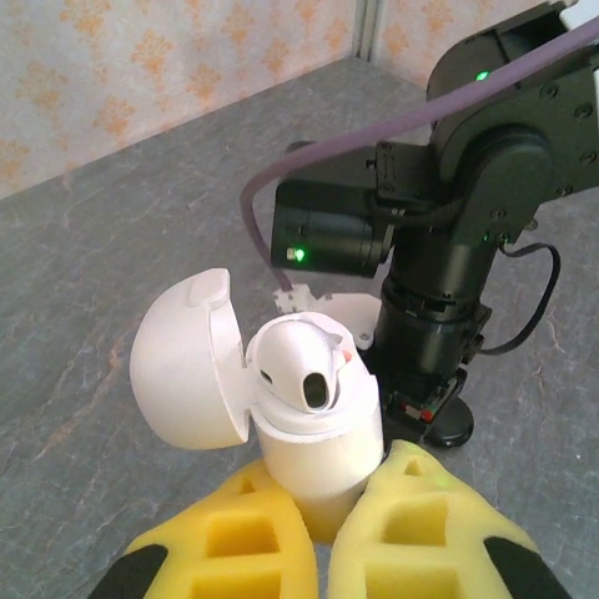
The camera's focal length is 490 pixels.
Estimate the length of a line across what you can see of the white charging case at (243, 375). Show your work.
True span ≈ 4.5 cm
Edge pixels: (147, 315), (380, 462)
Apparent span = √((380 − 147)² + (462 − 315)²) = 275 px
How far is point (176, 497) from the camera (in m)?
0.365
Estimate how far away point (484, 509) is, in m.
0.068
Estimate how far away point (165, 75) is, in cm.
64.7
